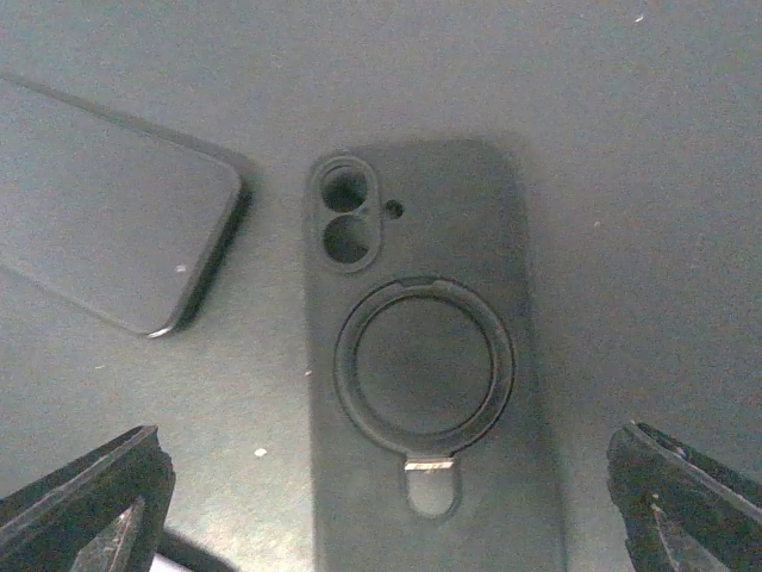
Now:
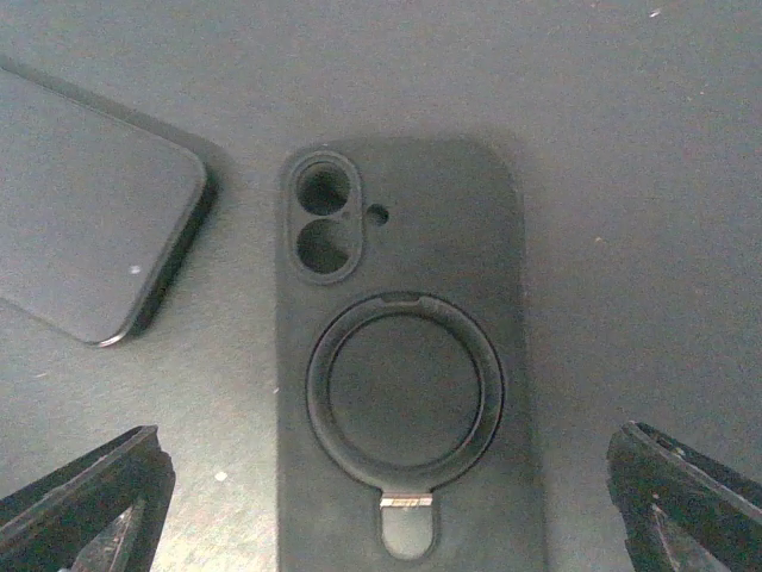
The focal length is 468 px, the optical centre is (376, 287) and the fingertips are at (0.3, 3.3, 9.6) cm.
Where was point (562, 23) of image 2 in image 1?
[557, 31]
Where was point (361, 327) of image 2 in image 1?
[382, 310]
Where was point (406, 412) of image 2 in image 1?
[426, 384]
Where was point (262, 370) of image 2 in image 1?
[295, 354]
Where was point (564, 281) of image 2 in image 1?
[566, 267]
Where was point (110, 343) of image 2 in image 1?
[159, 335]
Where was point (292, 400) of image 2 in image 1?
[322, 379]
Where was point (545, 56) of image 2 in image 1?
[543, 61]
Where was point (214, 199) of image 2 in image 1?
[248, 204]
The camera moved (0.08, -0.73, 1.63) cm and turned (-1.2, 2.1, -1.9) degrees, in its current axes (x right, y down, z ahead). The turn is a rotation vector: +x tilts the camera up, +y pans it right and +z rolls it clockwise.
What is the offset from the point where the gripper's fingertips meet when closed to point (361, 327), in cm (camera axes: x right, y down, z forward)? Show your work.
Match in image 1: (382, 310)
Lens distortion: small
Without the rotation = (382, 310) rotated by (1.2, -2.1, 1.9) degrees = (364, 300)
Shift in y = 300 - 327 = -27 px
Pixels from centre = 300 - 287 = 13 px
Depth = (focal length * move down - pixels from centre * move ahead) / shift = (468 * (-0.73) - 13 * 1.63) / (-27) = (-341.64 - 21.19) / (-27) = -362.83 / (-27) = 13.4 cm
Right of the camera = (x - centre x) * depth / focal length = (361 - 376) * 13.4 / 468 = -0.4 cm
Down from the camera = (y - centre y) * depth / focal length = (327 - 287) * 13.4 / 468 = 1.1 cm
From the fingertips = (right, down, depth) - fingertips = (-0.4, 1.1, 13.4) - (0.3, 3.3, 9.6) = (-0.7, -2.2, 3.8) cm
Would closing now pinch that exact spot? no
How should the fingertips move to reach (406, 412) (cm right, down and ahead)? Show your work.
Match in image 1: (426, 384)
Lens distortion: small
Without the rotation = (426, 384) rotated by (1.2, -2.1, 1.9) degrees = (405, 375)
Shift in y = 375 - 412 = -37 px
Pixels from centre = 375 - 287 = 88 px
Depth = (focal length * move down - pixels from centre * move ahead) / shift = (468 * (-0.73) - 88 * 1.63) / (-37) = (-341.64 - 143.44) / (-37) = -485.08 / (-37) = 13.1 cm
Right of the camera = (x - centre x) * depth / focal length = (406 - 376) * 13.1 / 468 = 0.8 cm
Down from the camera = (y - centre y) * depth / focal length = (412 - 287) * 13.1 / 468 = 3.5 cm
From the fingertips = (right, down, depth) - fingertips = (0.8, 3.5, 13.1) - (0.3, 3.3, 9.6) = (0.5, 0.2, 3.5) cm
Would closing now pinch that exact spot? no
